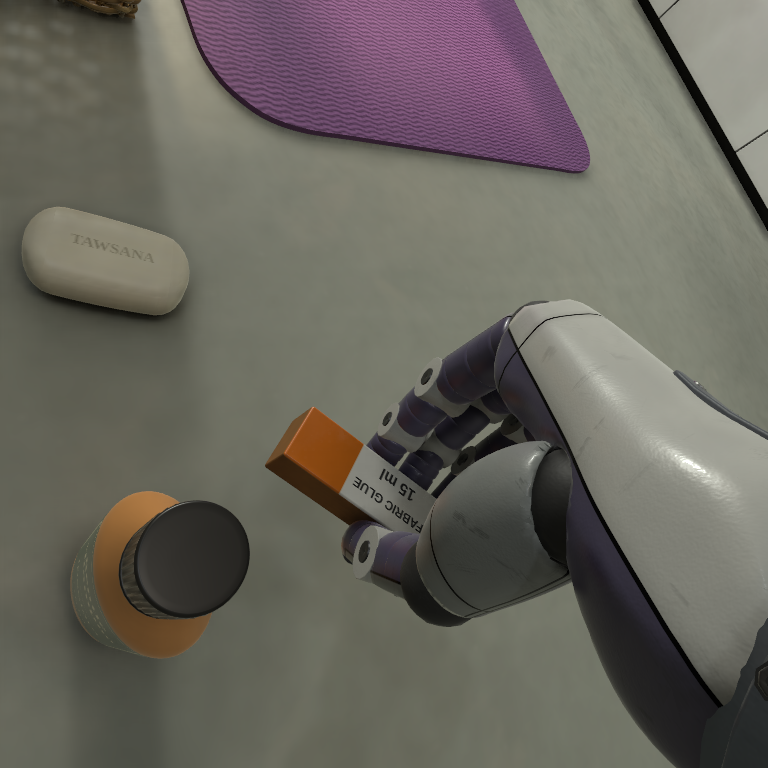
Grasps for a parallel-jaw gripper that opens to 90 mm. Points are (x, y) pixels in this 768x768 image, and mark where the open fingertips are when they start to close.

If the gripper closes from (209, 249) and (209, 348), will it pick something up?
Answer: No

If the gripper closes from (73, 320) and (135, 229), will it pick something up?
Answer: Yes

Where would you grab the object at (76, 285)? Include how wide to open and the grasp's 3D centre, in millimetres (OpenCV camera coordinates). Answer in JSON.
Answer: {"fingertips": [[100, 331], [118, 219]], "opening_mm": 81, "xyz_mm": [-167, -68, 313]}

